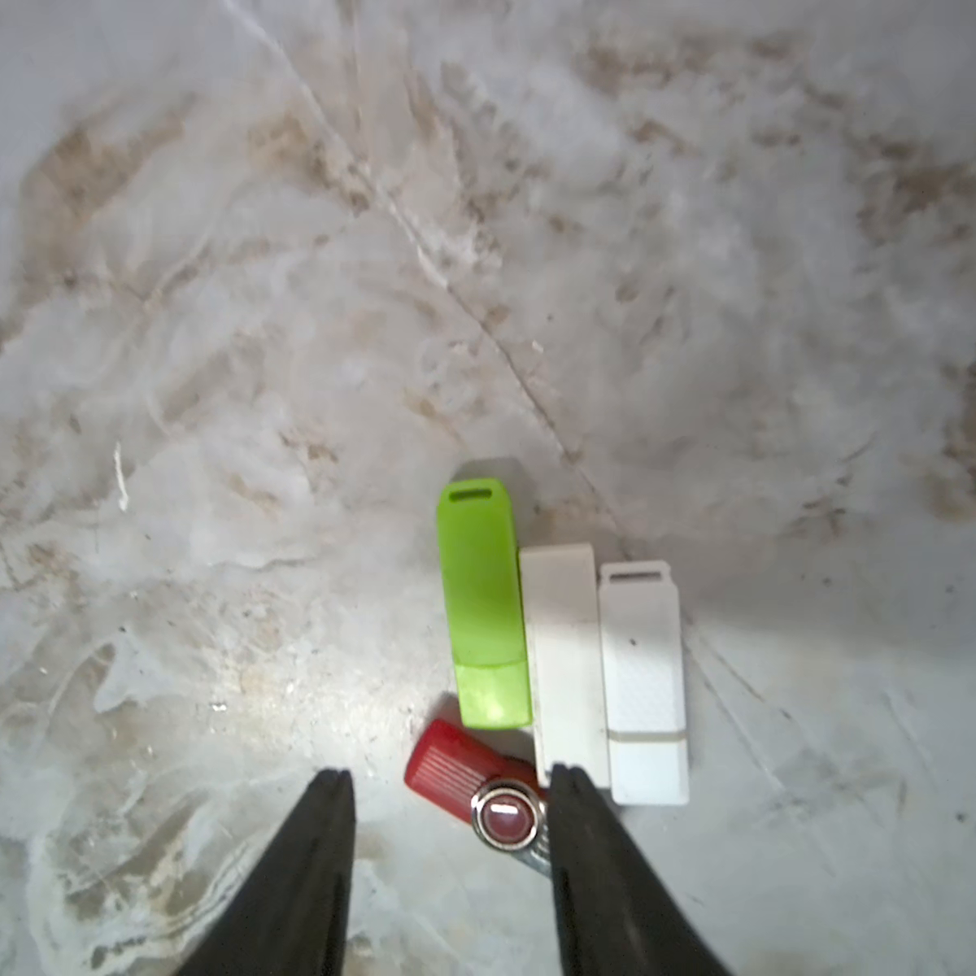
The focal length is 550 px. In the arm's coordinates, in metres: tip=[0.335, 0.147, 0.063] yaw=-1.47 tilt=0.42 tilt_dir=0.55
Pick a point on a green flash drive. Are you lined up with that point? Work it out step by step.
Green flash drive: at (482, 601)
Going straight down, the gripper lands at: (489, 689)
Gap right in the picture ≈ -0.002 m
Gap up in the picture ≈ 0.020 m
Picture right, in the arm's axes = (cos(yaw), sin(yaw)) = (cos(-1.47), sin(-1.47)) = (0.101, -0.995)
Picture up, in the arm's axes = (-sin(yaw), cos(yaw)) = (0.995, 0.101)
Move = gap right × picture right + gap up × picture up = -0.002 × (0.101, -0.995) + 0.020 × (0.995, 0.101) = (0.020, 0.004) m
Target = tip + move = (0.335, 0.147) + (0.020, 0.004) = (0.355, 0.151) m
Length of the move = √(0.020² + 0.004²) = 0.02040 m
Lined up (within 0.02 m)? 0.02040 ≥ 0.02, so no
